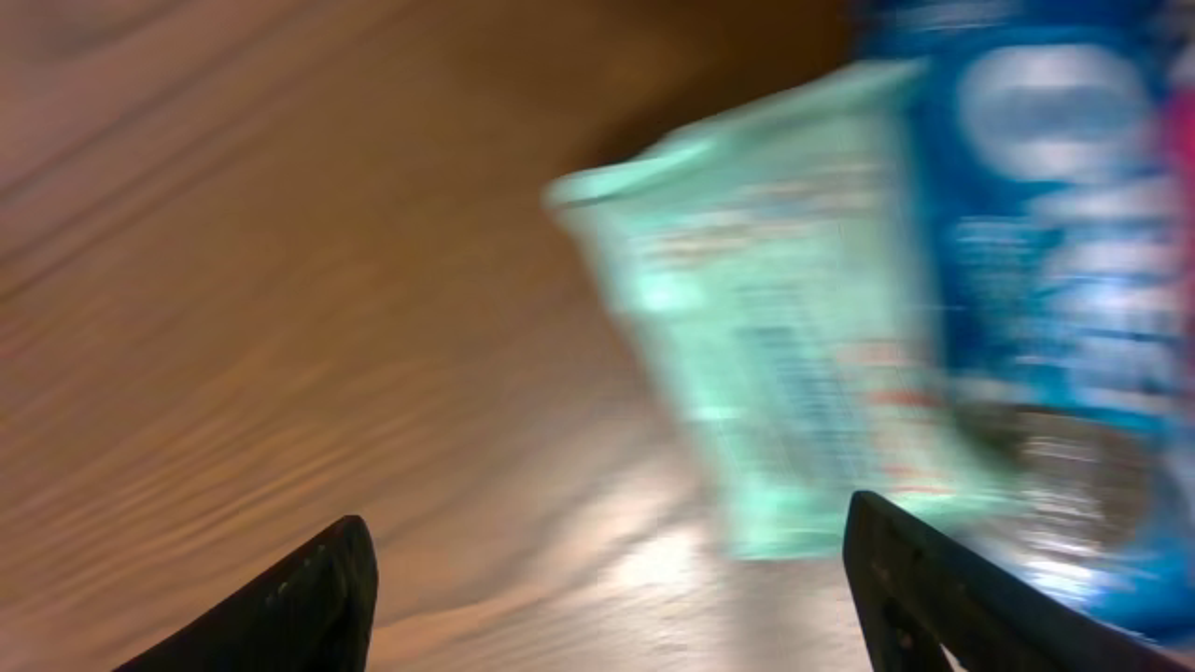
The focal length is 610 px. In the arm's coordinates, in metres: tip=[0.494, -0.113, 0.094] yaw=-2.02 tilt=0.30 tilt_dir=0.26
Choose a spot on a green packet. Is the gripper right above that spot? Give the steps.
Green packet: pixel (744, 232)
Spot straight below the gripper: (657, 380)
Error right in the image ≈ 0.022 m
Error up in the image ≈ 0.048 m
Image right, in the arm's axes = (cos(yaw), sin(yaw)) = (cos(-2.02), sin(-2.02)) = (-0.434, -0.901)
Image up, in the arm's axes = (-sin(yaw), cos(yaw)) = (0.901, -0.434)
Move = error right × image right + error up × image up = 0.022 × (-0.434, -0.901) + 0.048 × (0.901, -0.434) = (0.034, -0.041) m
Target = tip + move = (0.494, -0.113) + (0.034, -0.041) = (0.528, -0.154) m
Distance to move = √(0.034² + (-0.041)²) = 0.053 m
Lined up (within 0.02 m)? 0.053 ≥ 0.02, so no
